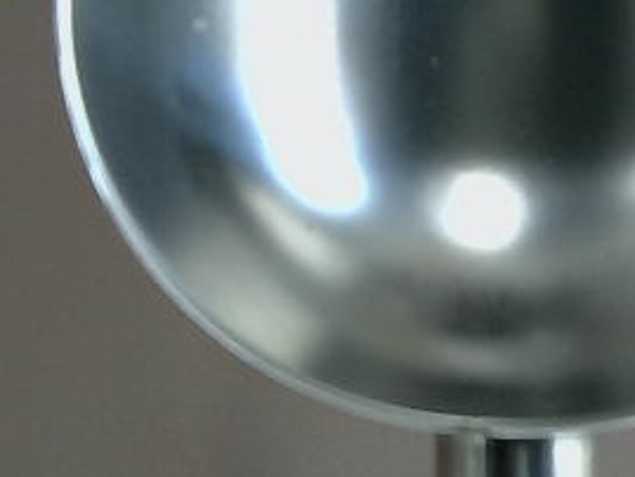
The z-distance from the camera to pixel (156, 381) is 12.4in.
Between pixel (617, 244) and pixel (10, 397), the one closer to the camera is pixel (617, 244).
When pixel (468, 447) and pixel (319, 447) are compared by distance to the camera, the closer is pixel (468, 447).
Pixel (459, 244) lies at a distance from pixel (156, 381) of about 7.6in.
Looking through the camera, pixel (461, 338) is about 5.1in away.
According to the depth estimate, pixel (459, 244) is 5.4in from the camera.
